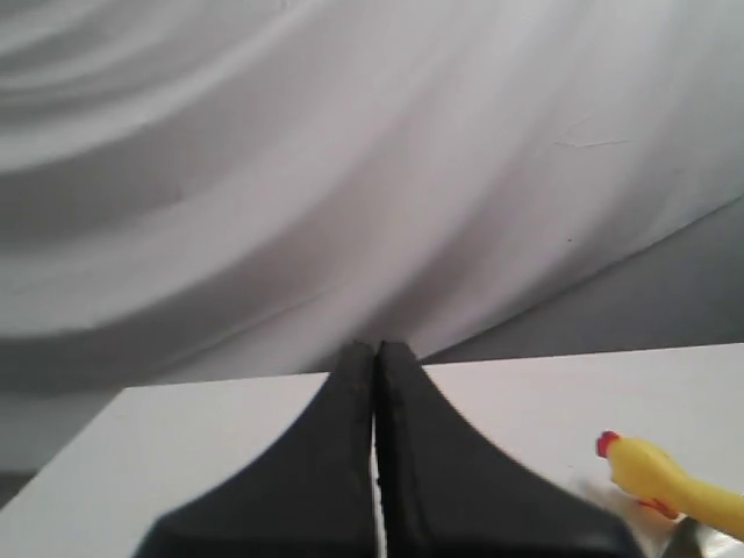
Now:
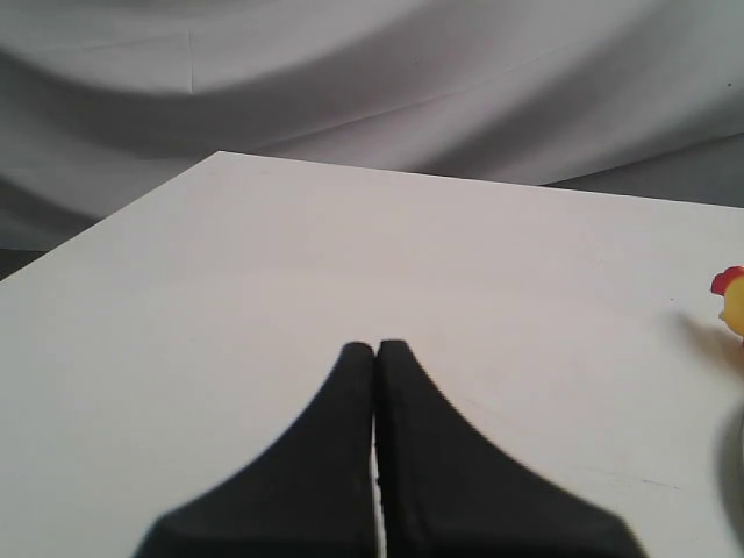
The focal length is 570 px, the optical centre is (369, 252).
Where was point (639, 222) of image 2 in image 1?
[527, 383]
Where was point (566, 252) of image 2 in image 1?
hidden
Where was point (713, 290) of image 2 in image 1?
[599, 453]
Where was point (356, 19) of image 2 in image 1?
[243, 239]
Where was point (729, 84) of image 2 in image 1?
[569, 239]
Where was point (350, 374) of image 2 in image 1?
on the gripper
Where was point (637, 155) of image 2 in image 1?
[515, 308]
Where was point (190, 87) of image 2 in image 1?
[89, 326]
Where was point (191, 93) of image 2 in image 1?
[91, 332]
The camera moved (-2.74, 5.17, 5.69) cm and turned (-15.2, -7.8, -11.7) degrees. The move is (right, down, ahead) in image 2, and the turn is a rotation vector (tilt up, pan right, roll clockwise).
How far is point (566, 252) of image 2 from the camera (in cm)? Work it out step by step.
Same point in image 1: hidden, so can't triangulate
Depth by eye ≈ 55.3 cm
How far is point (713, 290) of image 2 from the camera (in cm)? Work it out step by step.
Same point in image 1: (599, 453)
Lens distortion: small
With the camera's turn undone = (599, 453) rotated by (15.2, 7.8, 11.7) degrees = (644, 351)
Disparity in x = 644 − 713 = -69 px
Pixels from centre = 644 − 369 = 275 px
Depth = (focal length × move right − pixels from centre × move ahead) ÷ disparity = (570 × (-2.74) − 275 × 5.69) ÷ (-69) = (-1561.8 − 1564.75) ÷ (-69) = -3126.55 ÷ (-69) = 45.3 cm
